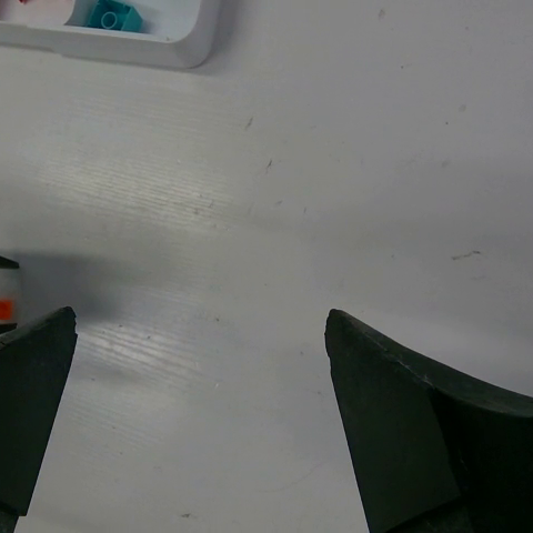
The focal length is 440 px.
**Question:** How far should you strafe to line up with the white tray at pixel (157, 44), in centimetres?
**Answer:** Left 3.8 centimetres

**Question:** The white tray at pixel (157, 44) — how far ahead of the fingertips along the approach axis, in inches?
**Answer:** About 9.3 inches

